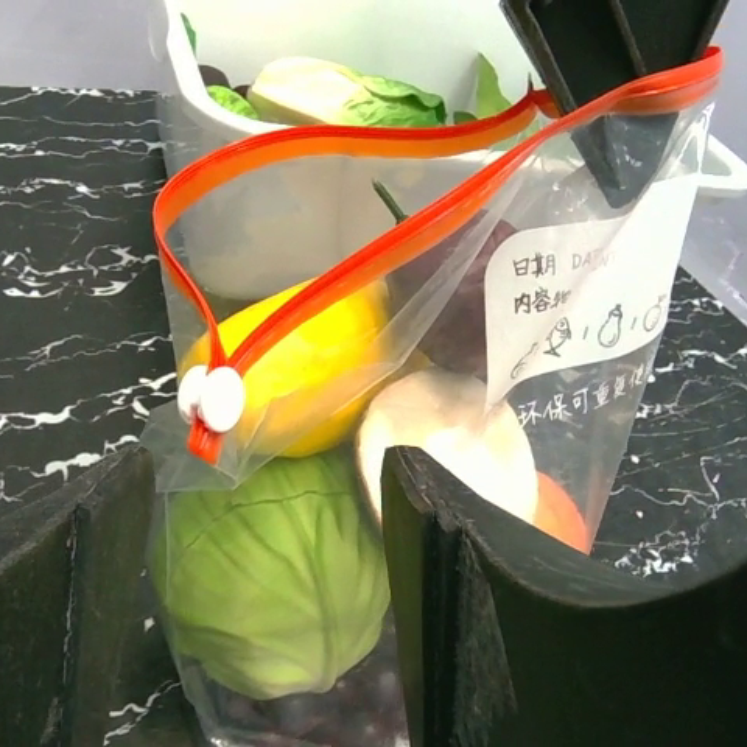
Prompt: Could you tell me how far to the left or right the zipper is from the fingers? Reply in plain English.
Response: It's 10.8 cm right.

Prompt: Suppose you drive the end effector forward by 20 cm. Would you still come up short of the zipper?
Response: No.

